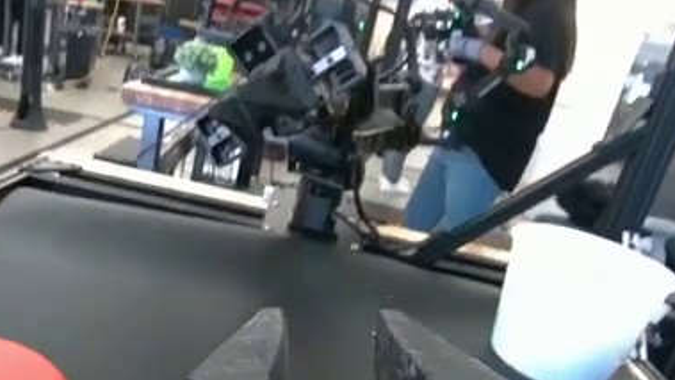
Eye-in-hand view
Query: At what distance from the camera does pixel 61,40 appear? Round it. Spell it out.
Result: five hundred twenty-nine centimetres
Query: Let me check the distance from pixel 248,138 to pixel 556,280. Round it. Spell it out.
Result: thirty-one centimetres
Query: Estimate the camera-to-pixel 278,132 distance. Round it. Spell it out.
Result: fifty-seven centimetres
